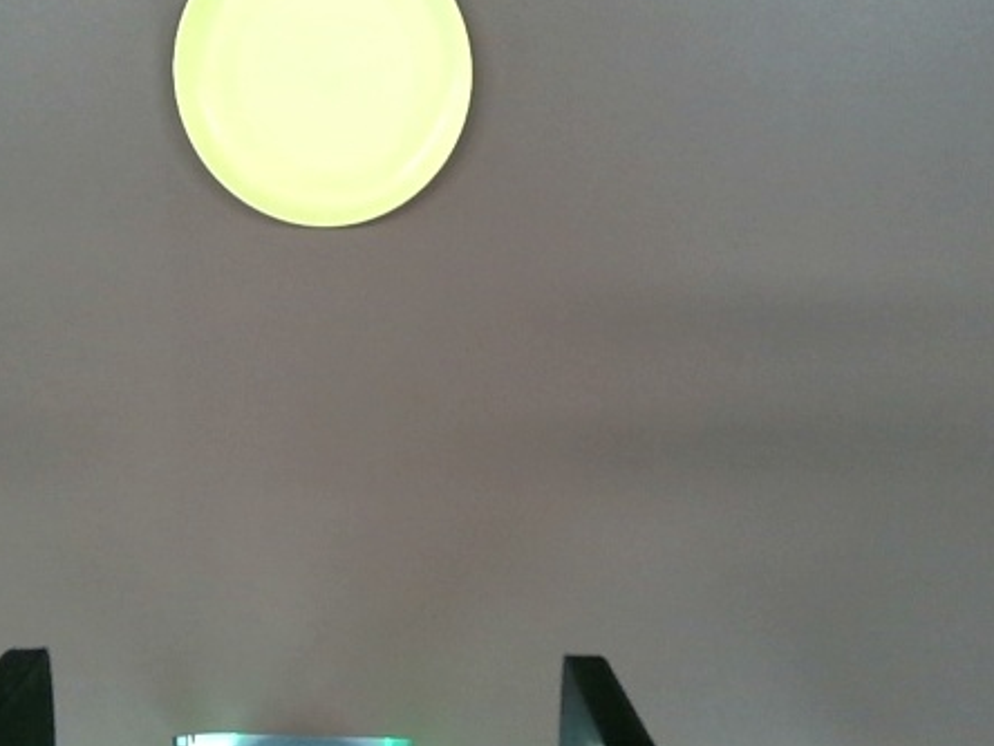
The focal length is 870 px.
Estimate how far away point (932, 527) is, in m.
0.644
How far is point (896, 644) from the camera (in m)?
0.676
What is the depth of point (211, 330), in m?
0.602
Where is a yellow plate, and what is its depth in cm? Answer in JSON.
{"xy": [319, 50], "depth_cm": 54.3}
